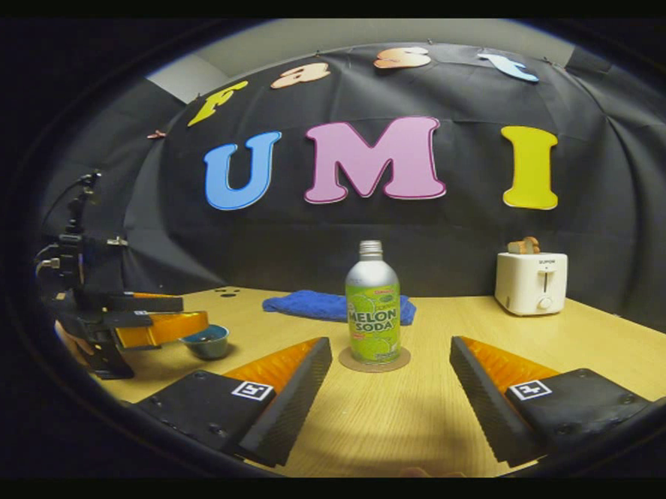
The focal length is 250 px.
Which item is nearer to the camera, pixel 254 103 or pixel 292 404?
pixel 292 404

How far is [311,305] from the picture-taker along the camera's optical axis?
0.537 meters

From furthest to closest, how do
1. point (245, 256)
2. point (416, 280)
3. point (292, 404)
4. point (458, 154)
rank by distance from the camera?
point (245, 256) → point (416, 280) → point (458, 154) → point (292, 404)

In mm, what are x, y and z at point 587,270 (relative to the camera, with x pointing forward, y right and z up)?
(414, 766, -71)

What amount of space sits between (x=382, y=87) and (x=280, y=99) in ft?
1.155

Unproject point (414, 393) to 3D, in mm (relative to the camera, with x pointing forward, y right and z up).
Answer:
(213, 81, -186)

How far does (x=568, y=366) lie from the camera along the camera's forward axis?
161 millimetres

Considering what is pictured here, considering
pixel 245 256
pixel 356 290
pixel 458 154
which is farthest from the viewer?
pixel 245 256

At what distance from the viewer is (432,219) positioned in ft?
1.926

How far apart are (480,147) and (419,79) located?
1.058ft

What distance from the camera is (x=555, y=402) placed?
3.7cm

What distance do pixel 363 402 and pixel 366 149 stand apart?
63.9 centimetres

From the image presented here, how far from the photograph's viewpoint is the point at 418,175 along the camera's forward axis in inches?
22.55

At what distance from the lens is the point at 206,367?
267mm

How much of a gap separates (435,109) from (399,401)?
0.746 metres

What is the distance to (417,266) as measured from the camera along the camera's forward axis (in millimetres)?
627

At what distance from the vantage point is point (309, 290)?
2.298 feet

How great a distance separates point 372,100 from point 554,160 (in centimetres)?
57.8

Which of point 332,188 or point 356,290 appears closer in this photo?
point 356,290

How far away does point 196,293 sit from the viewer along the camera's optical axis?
0.755 metres

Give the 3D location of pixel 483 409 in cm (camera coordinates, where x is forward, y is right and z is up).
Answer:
(6.4, 5.8, -7.8)

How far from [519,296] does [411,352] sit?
29.5cm
